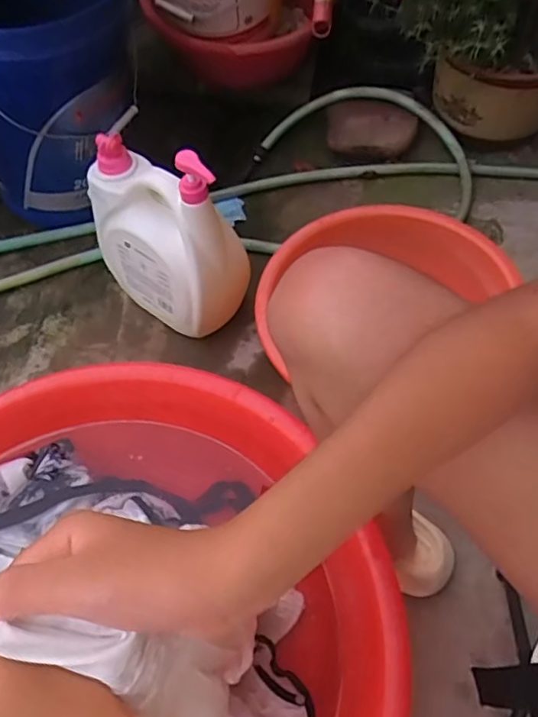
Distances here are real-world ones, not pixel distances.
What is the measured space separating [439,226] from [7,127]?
659mm

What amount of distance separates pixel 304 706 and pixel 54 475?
378 millimetres

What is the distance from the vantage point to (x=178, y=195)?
744 millimetres

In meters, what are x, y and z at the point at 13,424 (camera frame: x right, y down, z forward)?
(-0.304, 0.078, 0.671)

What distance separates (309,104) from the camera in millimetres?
1099

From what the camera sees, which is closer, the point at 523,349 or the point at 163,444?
the point at 523,349

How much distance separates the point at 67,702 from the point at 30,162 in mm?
887

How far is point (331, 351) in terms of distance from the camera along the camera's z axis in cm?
35.7

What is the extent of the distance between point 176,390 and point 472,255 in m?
0.47

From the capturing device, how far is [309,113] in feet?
3.57

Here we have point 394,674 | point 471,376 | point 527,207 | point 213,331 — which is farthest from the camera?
point 527,207

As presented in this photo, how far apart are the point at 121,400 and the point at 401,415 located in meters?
0.48

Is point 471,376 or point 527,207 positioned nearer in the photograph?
point 471,376

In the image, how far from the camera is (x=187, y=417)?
704 mm

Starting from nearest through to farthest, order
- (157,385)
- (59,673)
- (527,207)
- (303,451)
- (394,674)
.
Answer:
(59,673) → (394,674) → (303,451) → (157,385) → (527,207)

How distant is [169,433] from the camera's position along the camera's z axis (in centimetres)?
72.6

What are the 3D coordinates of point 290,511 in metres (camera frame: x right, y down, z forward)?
(0.010, 0.069, 0.256)

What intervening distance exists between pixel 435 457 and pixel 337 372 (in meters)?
0.09

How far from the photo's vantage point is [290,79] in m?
1.09

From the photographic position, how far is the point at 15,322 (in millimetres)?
959

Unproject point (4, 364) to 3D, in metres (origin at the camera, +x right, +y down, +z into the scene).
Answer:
(-0.425, 0.010, 0.909)

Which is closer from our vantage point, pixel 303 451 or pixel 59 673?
pixel 59 673

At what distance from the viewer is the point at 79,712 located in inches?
8.96
